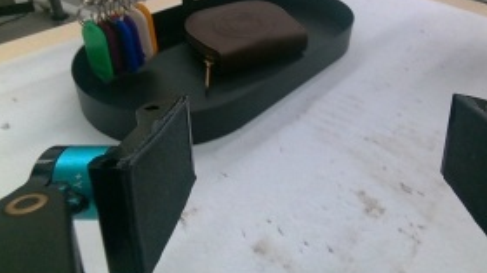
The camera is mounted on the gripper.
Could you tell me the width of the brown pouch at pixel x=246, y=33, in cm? About 10.4 cm
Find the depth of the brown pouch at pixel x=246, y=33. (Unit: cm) About 35.0 cm
